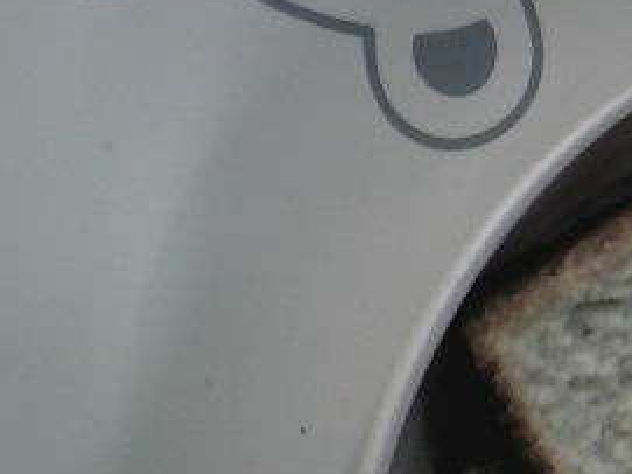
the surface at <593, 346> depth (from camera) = 191 mm
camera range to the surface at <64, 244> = 190 mm
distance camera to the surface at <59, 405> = 191 mm
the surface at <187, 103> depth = 197 mm
